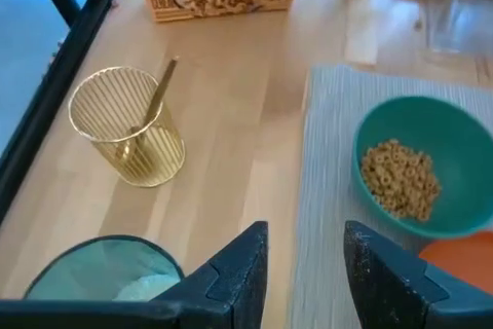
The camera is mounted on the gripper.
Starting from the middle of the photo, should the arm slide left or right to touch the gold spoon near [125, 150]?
left
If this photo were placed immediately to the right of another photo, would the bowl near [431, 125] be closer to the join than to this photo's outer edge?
no
